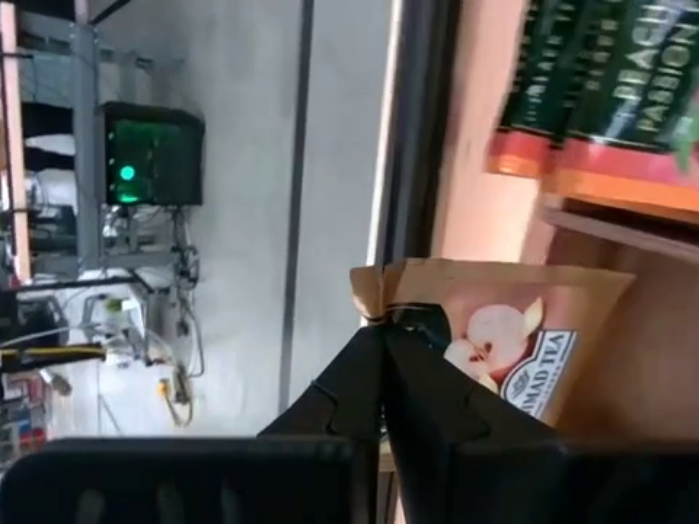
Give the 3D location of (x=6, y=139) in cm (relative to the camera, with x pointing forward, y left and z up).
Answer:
(209.6, 155.8, 55.9)

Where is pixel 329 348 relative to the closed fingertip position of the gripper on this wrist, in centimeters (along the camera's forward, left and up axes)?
(165.5, 8.3, -30.4)

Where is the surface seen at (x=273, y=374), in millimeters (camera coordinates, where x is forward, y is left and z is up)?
(2095, 343, -504)

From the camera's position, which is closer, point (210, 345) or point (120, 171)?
point (120, 171)

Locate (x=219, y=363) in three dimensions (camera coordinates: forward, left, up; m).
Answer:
(2.507, 0.699, -0.542)

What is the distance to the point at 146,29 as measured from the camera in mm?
2882

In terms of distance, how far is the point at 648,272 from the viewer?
13.2cm

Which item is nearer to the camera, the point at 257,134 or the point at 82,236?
the point at 257,134

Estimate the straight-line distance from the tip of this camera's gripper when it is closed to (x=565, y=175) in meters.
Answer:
0.060

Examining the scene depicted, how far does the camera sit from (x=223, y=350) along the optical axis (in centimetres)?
246.5

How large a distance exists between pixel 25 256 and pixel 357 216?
5.686 feet

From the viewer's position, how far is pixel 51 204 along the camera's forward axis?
2.471 m

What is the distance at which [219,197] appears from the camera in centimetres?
233.3

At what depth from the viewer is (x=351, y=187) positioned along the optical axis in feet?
5.144

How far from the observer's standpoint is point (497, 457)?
4.7 centimetres

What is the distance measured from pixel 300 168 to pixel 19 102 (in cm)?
141.3

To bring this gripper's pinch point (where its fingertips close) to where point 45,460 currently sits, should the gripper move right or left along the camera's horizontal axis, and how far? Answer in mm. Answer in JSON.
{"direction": "left", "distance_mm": 31}

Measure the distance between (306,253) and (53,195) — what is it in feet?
5.150

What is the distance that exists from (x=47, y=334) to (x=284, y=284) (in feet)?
6.173

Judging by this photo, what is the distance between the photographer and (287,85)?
70.91 inches

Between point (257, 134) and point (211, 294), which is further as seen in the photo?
point (211, 294)

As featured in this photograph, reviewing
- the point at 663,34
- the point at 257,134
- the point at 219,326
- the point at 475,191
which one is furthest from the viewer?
the point at 219,326

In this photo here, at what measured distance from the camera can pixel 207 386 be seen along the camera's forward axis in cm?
264.2

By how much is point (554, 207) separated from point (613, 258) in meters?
0.023

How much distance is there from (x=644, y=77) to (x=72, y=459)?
124 millimetres

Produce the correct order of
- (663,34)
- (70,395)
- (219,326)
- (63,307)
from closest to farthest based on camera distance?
(663,34) → (219,326) → (63,307) → (70,395)

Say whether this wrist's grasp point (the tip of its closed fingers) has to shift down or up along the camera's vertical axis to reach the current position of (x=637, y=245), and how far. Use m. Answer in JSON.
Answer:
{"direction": "up", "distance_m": 0.024}
